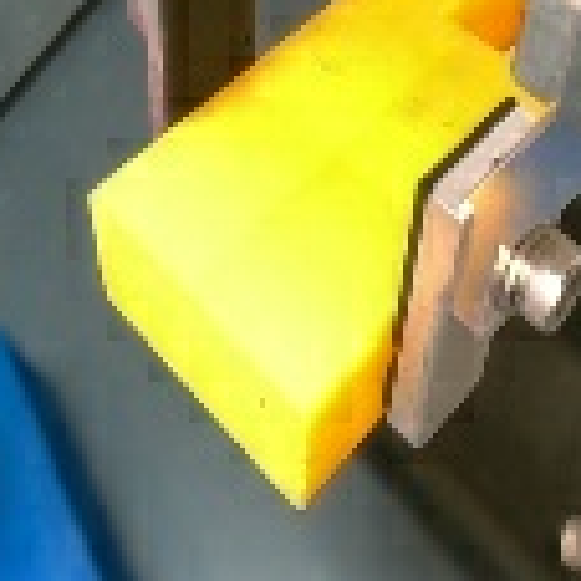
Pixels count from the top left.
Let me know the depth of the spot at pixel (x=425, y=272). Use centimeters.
11.8 cm
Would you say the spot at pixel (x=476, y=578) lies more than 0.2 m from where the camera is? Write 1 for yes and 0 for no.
1
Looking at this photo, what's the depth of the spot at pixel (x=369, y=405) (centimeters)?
13.8 cm
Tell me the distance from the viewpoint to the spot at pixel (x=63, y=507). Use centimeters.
28.1 cm
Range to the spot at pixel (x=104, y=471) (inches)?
13.3 in
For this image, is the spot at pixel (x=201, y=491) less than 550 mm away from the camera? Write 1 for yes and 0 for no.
1
